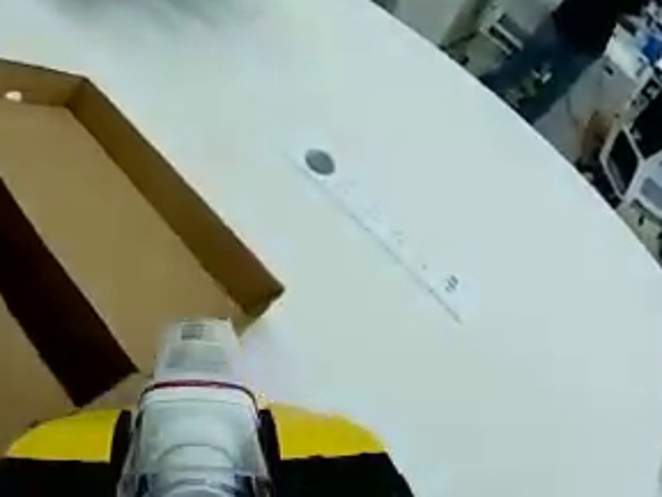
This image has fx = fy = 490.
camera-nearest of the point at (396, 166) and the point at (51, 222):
the point at (51, 222)
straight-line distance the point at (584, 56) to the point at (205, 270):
268 centimetres
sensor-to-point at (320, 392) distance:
40 centimetres
